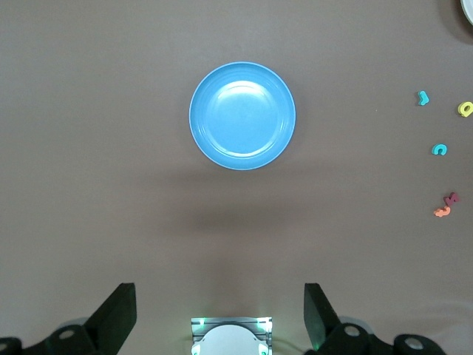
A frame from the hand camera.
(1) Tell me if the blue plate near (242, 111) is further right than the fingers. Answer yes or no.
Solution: yes
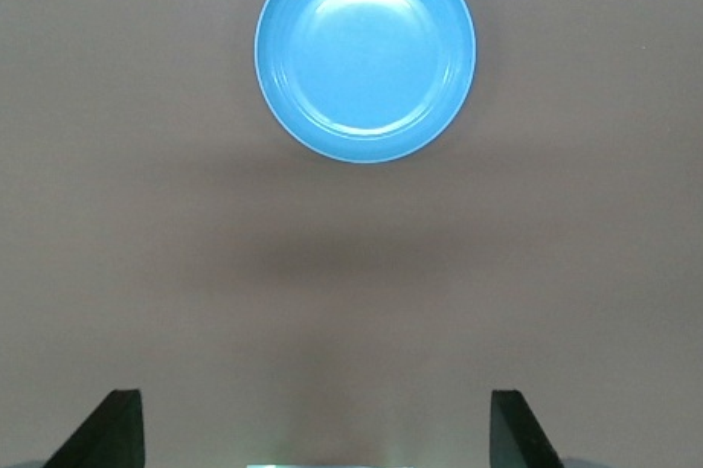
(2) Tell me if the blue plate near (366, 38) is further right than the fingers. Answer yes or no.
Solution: yes
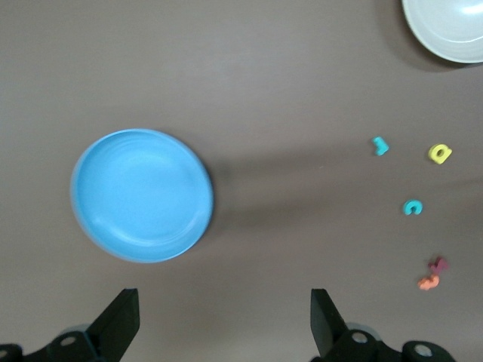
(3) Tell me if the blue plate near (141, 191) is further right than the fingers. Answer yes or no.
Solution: no
